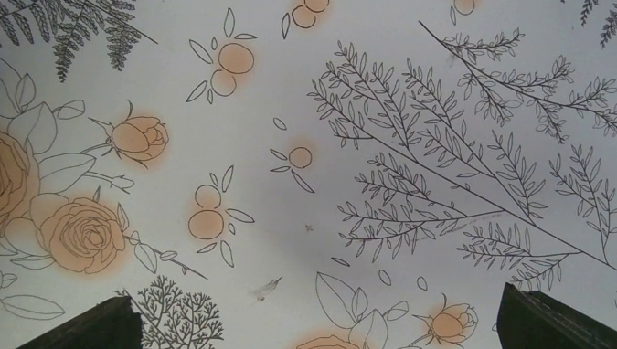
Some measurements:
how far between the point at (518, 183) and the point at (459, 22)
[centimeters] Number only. 6.9
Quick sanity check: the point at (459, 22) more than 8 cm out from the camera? yes
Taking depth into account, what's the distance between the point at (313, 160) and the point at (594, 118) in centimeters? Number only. 11.9
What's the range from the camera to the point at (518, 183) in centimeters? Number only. 15.6
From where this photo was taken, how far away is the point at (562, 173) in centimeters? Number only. 15.8
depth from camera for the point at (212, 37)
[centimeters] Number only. 14.3
